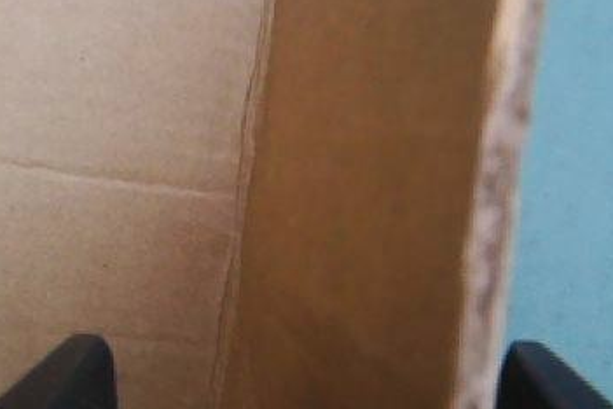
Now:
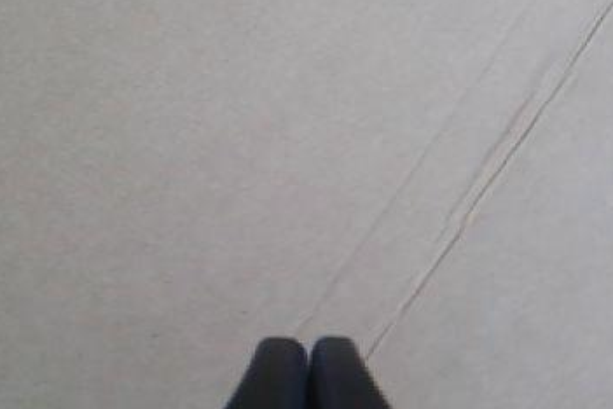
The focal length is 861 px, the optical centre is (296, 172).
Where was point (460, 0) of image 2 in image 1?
out of view
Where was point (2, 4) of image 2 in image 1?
out of view
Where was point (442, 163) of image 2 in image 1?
out of view
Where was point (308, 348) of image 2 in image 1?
on the gripper
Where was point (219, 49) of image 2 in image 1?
out of view
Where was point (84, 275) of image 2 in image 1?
out of view
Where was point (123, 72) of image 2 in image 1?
out of view
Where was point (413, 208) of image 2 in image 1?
out of view
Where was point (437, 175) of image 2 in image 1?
out of view
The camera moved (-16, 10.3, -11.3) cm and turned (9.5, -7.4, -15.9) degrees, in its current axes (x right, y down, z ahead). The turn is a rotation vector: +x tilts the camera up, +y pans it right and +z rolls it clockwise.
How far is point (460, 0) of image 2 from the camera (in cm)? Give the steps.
Match in image 1: out of view, so can't triangulate
Depth ≈ 27.5 cm
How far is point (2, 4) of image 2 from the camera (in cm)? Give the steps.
Match in image 1: out of view, so can't triangulate
Depth ≈ 27.3 cm
